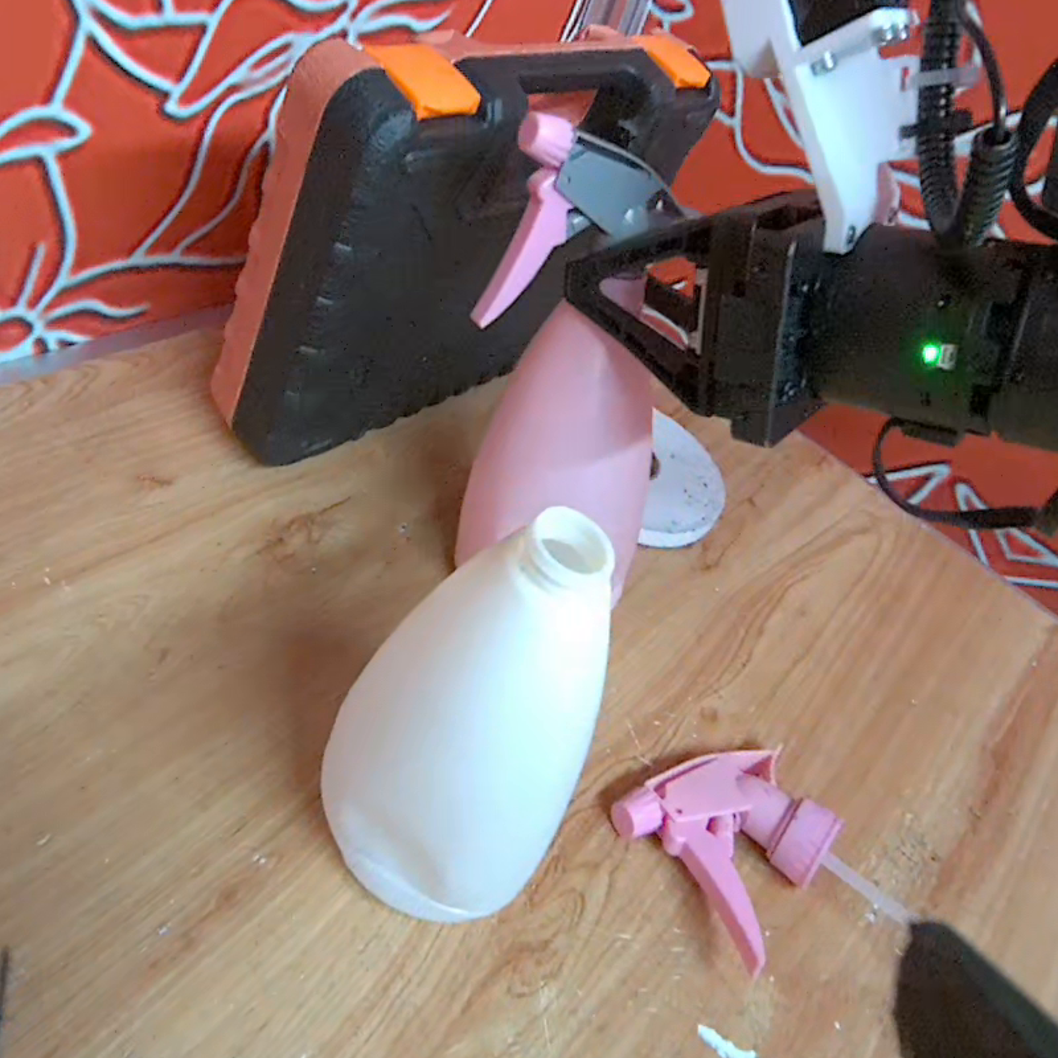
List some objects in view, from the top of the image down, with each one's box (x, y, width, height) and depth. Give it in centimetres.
- black orange tool case: [212, 36, 505, 428]; 33.3 cm
- pink spray nozzle: [472, 111, 103, 217]; 34.5 cm
- white round disc: [639, 411, 86, 138]; 51.3 cm
- white plastic bottle: [321, 507, 294, 415]; 26.3 cm
- pink spray nozzle: [612, 750, 230, 226]; 35.1 cm

